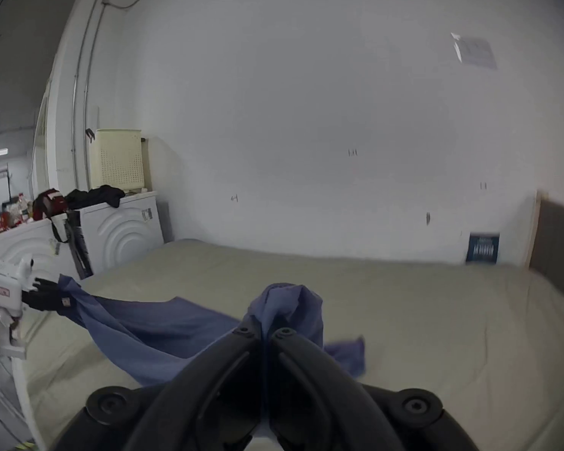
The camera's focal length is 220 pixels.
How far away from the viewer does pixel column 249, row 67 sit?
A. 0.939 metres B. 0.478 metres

A.

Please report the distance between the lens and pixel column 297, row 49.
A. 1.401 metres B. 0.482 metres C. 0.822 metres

C.

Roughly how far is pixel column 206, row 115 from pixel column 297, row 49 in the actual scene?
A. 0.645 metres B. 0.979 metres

A.

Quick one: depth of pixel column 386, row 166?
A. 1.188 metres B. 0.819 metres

B.

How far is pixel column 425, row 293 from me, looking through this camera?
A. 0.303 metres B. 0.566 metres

B.

